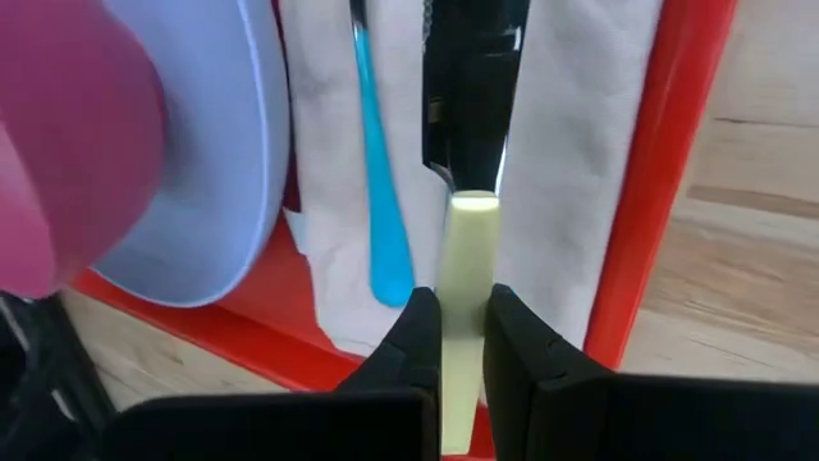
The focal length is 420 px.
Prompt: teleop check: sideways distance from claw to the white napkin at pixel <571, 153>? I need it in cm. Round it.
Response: right: 3

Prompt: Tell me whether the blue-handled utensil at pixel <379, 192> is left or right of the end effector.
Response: left

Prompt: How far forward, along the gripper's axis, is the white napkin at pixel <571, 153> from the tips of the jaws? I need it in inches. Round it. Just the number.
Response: 1

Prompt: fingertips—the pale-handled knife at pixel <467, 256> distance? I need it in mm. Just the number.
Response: 20

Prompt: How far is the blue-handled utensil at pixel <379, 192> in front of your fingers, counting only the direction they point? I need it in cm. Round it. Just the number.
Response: 6

